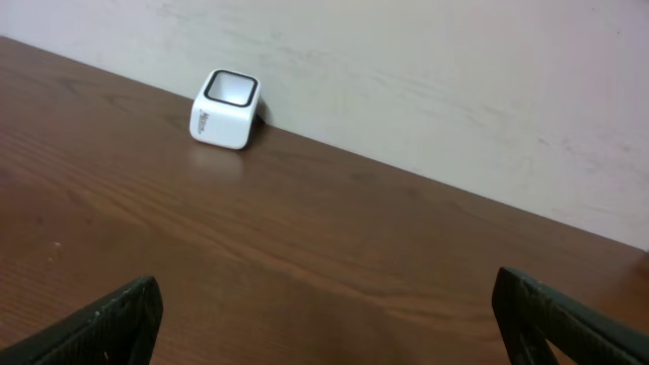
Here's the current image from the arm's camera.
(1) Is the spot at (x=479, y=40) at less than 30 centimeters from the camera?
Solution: No
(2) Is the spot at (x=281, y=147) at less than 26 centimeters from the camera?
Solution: No
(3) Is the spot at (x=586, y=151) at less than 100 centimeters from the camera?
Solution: Yes
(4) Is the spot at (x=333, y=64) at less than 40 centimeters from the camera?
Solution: No
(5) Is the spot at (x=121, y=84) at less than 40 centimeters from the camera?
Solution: No
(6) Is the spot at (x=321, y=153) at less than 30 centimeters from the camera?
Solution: No
